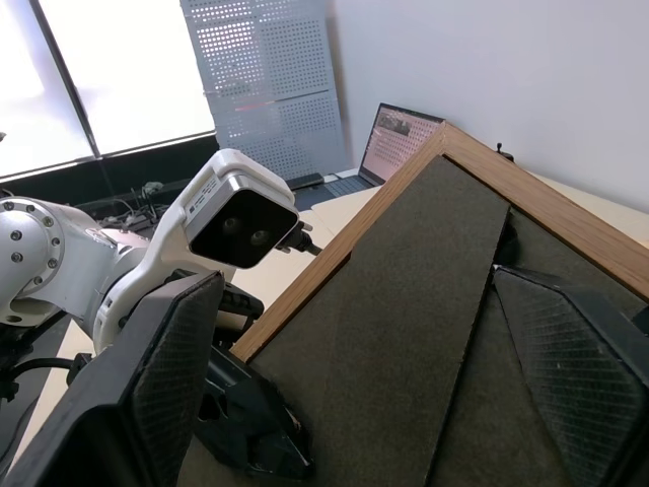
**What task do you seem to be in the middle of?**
I seem to be working at a dark board with a wooden edge, with my gripper open close to it.

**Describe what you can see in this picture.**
Dark gripper fingers are in front of a dark board with a wooden edge, with a white robot arm on the left and an open laptop, a perforated grey panel and a bright window behind.

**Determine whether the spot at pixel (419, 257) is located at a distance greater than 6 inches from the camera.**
No

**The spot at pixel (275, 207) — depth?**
7.0 inches

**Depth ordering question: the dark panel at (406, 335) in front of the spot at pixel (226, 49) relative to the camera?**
Yes

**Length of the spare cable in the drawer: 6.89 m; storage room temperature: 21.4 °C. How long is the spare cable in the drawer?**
The spare cable in the drawer is 6.89 m long.

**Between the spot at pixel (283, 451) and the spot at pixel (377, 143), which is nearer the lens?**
The spot at pixel (283, 451)

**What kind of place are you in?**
An indoor lab or office workspace

